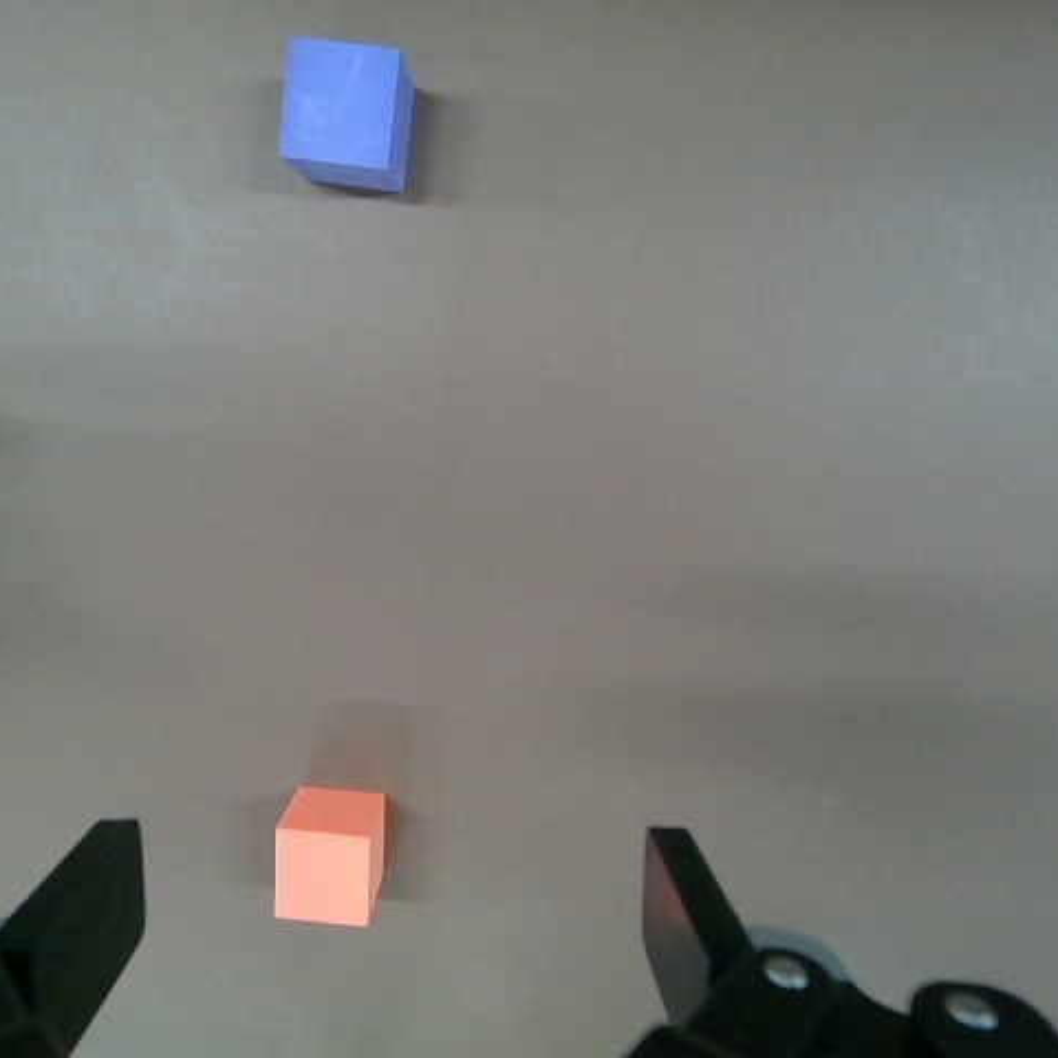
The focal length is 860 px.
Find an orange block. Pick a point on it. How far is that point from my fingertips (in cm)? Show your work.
Where the fingertips would meet: pixel (401, 843), depth ≈ 16.4 cm
Orange block: pixel (333, 854), depth ≈ 53.3 cm
Ahead = object depth − fingertip depth = 53.3 − 16.4 = 36.9 cm
Right of the fingertips ≈ -6.7 cm
Down from the fingertips ≈ 14.2 cm
Total distance = √(ahead² + right² + down²) = √(36.9² + (-6.7)² + 14.2²) = 40.1 cm
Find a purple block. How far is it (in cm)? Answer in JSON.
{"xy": [347, 113], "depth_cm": 44.5}
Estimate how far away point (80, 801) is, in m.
0.60
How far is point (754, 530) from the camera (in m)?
0.53
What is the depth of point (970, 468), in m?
0.52
